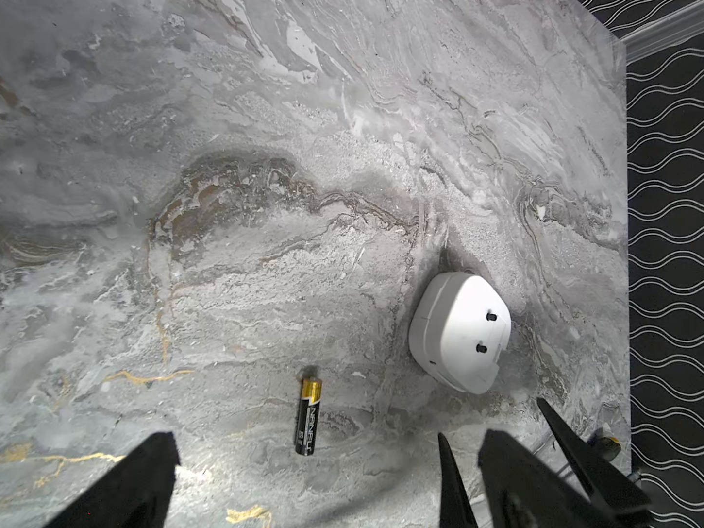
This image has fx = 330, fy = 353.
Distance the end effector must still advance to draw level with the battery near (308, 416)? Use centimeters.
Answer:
Something like 10.2 centimeters.
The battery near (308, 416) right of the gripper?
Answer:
no
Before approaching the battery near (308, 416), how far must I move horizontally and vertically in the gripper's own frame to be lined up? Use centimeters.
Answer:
It's 1.7 centimeters left and 10.6 centimeters down in the gripper's frame.
